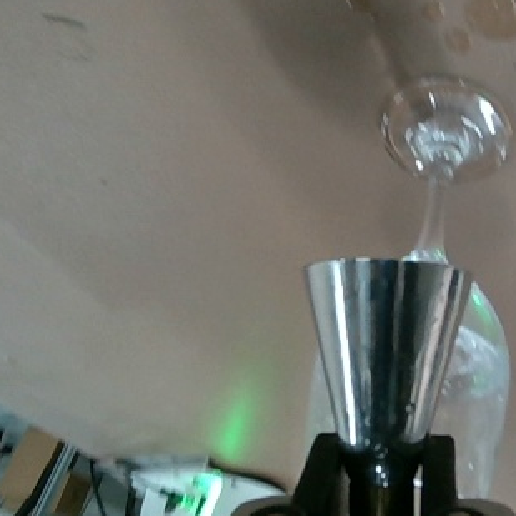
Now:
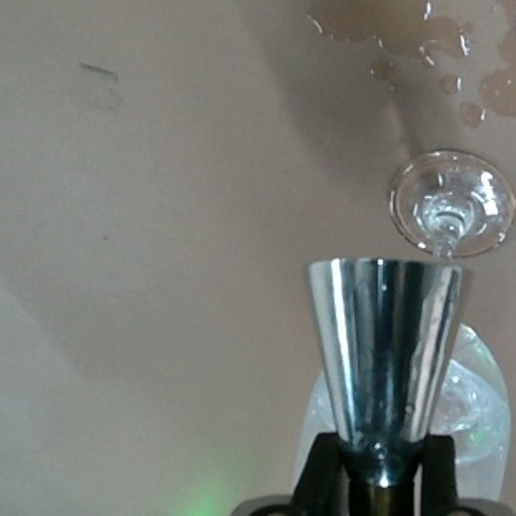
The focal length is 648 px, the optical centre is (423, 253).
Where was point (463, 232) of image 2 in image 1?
[460, 159]
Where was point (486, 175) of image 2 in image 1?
[479, 100]
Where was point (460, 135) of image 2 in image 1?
[448, 62]
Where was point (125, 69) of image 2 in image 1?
[91, 17]
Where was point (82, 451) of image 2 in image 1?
[120, 369]
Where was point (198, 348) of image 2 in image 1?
[212, 276]
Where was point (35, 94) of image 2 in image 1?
[4, 48]
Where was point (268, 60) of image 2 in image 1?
out of view
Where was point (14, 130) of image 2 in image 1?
out of view
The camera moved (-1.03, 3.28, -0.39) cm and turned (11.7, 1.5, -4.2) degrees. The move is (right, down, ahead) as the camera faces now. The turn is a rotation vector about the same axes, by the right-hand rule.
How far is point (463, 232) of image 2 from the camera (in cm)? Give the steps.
Same point in image 1: (460, 159)
Lens distortion: small
With the camera's turn undone = (460, 159) rotated by (-11.7, -1.5, 4.2) degrees = (445, 294)
Disparity in y = 294 - 232 = 62 px
Pixels from centre = 294 - 253 = 41 px
Depth = (focal length * move down - pixels from centre * move ahead) / disparity = (648 * 3.28 - 41 * (-0.39)) / 62 = (2125.44 - (-15.99)) / 62 = 2141.43 / 62 = 34.5 cm
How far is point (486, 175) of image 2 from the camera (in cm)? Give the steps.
Same point in image 1: (479, 100)
Lens distortion: small
With the camera's turn undone = (479, 100) rotated by (-11.7, -1.5, 4.2) degrees = (467, 239)
Disparity in y = 239 - 175 = 64 px
Pixels from centre = 239 - 253 = -14 px
Depth = (focal length * move down - pixels from centre * move ahead) / disparity = (648 * 3.28 - (-14) * (-0.39)) / 64 = (2125.44 - 5.46) / 64 = 2119.98 / 64 = 33.1 cm
